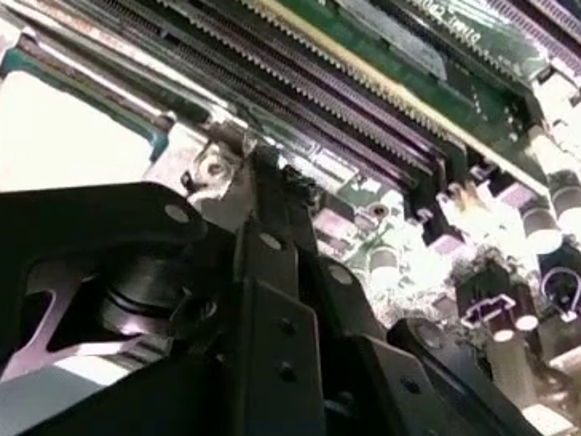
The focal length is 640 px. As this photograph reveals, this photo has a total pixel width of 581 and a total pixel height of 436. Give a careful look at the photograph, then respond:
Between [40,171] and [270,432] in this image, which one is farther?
[40,171]

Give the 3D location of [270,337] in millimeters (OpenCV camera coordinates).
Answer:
(-3, 16, 86)

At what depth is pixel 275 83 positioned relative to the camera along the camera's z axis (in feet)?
0.47

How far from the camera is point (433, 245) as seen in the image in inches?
6.04

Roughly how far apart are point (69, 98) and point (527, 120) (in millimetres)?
100

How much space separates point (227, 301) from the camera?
98mm

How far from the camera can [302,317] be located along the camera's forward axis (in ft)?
0.31

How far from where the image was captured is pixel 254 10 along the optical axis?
0.14 metres

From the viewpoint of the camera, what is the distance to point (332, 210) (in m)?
0.17

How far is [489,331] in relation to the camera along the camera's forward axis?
20.6cm

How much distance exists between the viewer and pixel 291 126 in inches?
6.04

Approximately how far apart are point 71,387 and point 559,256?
165 millimetres

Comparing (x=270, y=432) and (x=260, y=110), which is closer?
(x=270, y=432)

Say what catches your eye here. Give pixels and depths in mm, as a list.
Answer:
- cpu (63, 134): 151 mm

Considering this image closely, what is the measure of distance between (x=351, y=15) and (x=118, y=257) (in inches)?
2.27

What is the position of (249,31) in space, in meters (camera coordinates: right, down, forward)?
(-0.009, -0.039, 0.135)

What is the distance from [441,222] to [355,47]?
6.0cm

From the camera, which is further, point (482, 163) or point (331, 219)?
point (331, 219)
